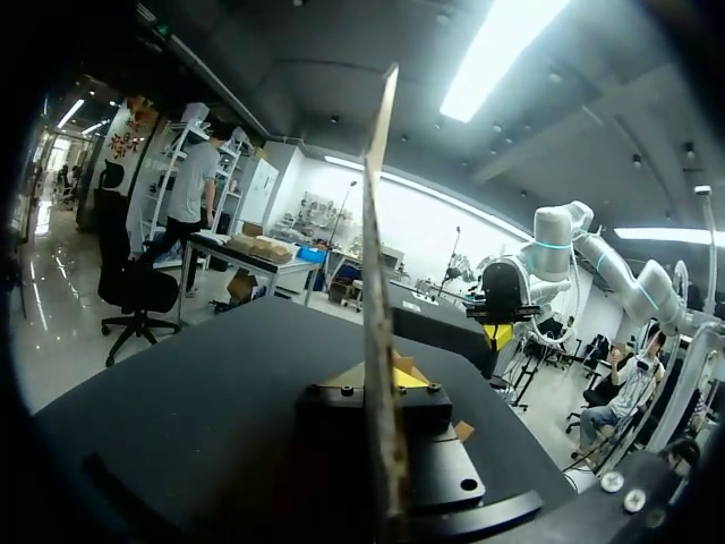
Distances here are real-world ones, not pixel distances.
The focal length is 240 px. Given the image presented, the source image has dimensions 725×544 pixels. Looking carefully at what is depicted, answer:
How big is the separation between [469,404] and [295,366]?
14.44 inches

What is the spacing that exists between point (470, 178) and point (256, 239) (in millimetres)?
4185

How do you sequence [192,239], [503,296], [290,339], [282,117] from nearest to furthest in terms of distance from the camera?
[503,296], [290,339], [192,239], [282,117]

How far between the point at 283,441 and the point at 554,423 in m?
2.79

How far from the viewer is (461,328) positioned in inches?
47.47

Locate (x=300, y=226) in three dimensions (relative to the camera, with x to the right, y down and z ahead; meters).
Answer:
(-1.496, -1.123, 4.706)

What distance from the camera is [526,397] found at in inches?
84.93

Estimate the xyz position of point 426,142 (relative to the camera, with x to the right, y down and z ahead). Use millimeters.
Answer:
(1017, -2621, 3908)

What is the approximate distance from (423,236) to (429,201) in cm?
79.3

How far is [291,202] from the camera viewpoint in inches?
183.96

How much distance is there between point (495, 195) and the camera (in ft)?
13.98

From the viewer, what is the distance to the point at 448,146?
377.6 cm

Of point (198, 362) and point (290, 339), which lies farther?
point (290, 339)

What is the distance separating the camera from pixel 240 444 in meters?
0.18

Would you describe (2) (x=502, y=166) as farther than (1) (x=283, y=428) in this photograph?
Yes

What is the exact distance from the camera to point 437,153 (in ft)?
13.73

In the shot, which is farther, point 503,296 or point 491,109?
point 491,109

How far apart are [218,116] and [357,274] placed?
414.5 cm

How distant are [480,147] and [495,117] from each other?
97.1 centimetres

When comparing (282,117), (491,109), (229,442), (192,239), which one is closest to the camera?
(229,442)

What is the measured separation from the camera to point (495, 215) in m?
4.37

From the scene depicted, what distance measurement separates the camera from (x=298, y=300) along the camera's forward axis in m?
3.17

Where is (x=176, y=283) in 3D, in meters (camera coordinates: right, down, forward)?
(-1.250, 0.023, 1.134)
